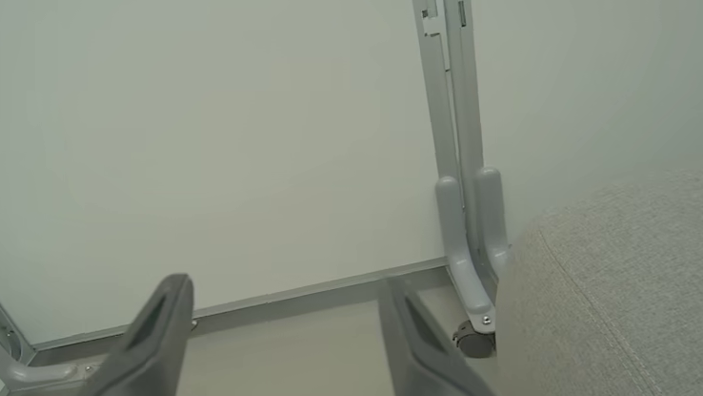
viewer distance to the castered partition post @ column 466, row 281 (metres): 0.839
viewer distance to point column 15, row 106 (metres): 0.730
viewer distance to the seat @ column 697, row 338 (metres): 0.306
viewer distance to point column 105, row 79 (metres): 0.731
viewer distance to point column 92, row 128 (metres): 0.758
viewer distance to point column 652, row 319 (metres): 0.334
